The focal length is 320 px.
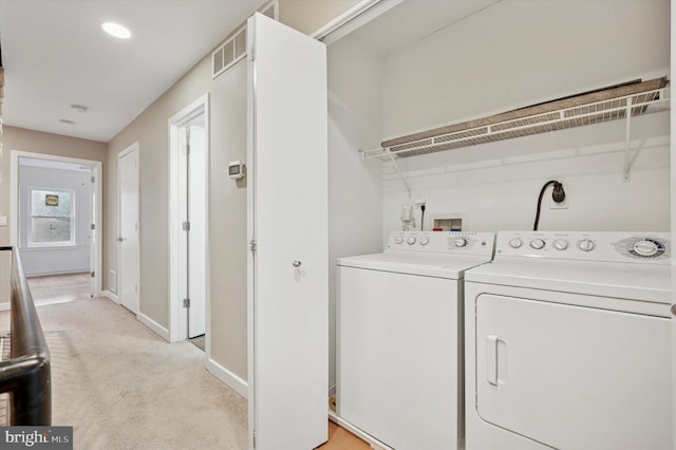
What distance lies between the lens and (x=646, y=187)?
1.44m

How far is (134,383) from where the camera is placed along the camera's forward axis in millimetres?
2207

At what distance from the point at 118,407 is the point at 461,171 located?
2.56 metres

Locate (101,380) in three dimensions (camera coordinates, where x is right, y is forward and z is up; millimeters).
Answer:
(-1666, 2250, -1100)

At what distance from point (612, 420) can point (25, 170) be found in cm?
943

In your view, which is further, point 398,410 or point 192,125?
point 192,125

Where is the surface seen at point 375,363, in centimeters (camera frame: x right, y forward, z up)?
(19, 160, -70)

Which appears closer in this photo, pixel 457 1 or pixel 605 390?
pixel 605 390

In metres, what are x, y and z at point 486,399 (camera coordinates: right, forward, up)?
(0.58, 1.24, -0.68)

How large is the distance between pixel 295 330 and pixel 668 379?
1.31 m

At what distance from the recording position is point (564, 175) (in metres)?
1.66

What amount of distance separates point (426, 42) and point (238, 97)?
136 centimetres

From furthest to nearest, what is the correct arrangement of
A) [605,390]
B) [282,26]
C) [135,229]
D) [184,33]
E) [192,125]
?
1. [135,229]
2. [192,125]
3. [184,33]
4. [282,26]
5. [605,390]

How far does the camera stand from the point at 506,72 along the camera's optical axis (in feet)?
6.12

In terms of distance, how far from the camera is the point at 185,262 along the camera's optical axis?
3010 millimetres

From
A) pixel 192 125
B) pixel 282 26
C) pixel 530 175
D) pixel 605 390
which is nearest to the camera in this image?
pixel 605 390

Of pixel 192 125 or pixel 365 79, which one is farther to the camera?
pixel 192 125

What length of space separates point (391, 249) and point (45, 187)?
8.23 meters

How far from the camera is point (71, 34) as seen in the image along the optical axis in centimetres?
227

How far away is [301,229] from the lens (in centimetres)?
155

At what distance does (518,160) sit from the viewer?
1.81 m

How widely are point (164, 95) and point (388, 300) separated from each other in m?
3.10

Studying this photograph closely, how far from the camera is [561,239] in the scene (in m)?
1.53
